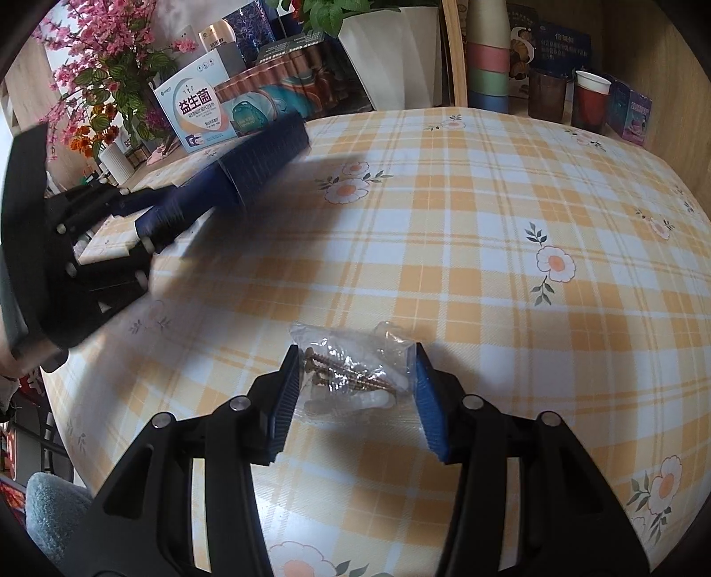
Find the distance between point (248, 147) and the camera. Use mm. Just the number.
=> 155
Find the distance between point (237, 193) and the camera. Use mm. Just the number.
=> 151
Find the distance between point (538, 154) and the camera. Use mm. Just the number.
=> 219
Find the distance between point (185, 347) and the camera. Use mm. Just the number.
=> 167
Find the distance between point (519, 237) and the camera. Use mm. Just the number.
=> 162
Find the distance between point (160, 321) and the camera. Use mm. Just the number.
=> 189
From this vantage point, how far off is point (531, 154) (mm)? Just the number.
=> 221
